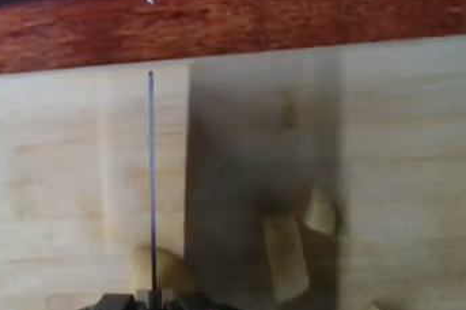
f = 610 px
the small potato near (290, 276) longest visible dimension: 0.04 m
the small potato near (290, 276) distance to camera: 0.30 m
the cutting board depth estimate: 0.30 m
